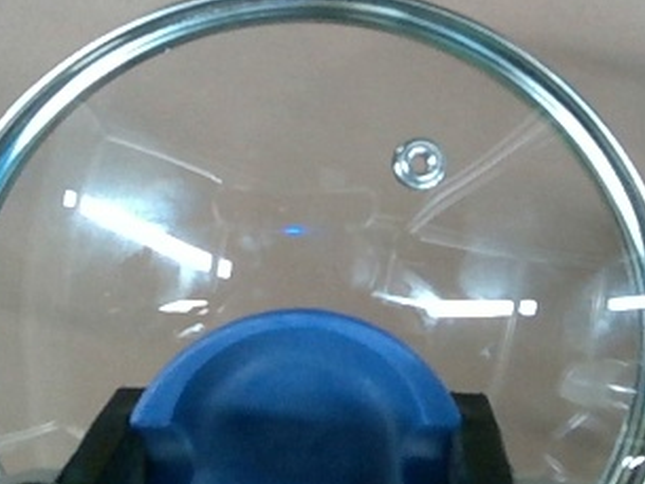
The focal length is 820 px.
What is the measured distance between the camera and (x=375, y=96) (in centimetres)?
33.1

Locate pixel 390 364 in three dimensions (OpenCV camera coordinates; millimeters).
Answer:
(12, 21, 147)

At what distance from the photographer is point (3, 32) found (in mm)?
365

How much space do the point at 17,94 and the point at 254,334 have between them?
27.1cm

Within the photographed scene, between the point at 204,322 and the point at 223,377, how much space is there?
17.8 centimetres

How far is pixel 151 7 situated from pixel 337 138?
104mm

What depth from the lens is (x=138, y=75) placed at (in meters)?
0.329

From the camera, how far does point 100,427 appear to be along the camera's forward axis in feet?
0.479

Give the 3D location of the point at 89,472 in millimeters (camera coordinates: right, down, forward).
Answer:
(-36, 35, 132)

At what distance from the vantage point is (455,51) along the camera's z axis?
0.614 ft

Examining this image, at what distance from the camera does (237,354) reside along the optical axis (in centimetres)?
14.8

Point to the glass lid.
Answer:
[301,231]

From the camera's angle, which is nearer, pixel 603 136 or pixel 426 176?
pixel 603 136

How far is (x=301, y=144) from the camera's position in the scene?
1.096ft

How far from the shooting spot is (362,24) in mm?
187

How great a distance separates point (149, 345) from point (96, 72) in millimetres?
162

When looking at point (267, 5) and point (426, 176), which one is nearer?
point (267, 5)

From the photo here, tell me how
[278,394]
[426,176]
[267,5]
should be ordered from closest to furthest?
[278,394], [267,5], [426,176]
